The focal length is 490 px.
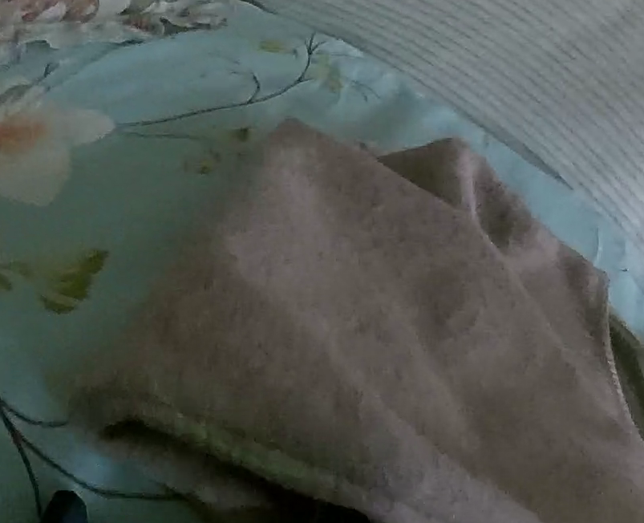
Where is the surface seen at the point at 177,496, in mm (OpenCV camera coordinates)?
(-36, 60, 113)

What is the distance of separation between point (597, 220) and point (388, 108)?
20.3 cm

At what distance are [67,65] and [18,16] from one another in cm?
6.7

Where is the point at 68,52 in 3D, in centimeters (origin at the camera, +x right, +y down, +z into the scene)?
(-14.4, -13.8, 26.0)

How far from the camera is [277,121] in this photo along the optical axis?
0.271 metres

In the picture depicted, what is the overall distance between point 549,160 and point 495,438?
0.326m

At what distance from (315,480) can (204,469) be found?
0.032 metres

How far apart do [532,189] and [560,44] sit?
5.27 inches

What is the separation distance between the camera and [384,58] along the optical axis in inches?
15.83

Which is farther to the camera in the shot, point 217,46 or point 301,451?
point 217,46

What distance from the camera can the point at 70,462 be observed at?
0.106 meters

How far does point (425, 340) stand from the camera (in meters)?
0.154

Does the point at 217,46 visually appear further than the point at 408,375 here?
Yes

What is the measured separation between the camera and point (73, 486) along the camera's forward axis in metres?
0.102

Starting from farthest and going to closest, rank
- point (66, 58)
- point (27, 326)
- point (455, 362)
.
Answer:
1. point (66, 58)
2. point (455, 362)
3. point (27, 326)

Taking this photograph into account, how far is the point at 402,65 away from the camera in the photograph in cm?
40.1

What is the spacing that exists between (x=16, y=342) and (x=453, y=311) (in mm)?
140

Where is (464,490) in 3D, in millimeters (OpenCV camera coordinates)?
(39, 55, 113)

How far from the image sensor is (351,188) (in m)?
0.181

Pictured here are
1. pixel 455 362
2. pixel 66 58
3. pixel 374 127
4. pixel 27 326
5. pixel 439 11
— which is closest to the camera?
pixel 27 326

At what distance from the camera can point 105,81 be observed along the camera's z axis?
247mm

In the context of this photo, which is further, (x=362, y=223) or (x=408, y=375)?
(x=362, y=223)

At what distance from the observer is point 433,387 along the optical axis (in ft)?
0.470
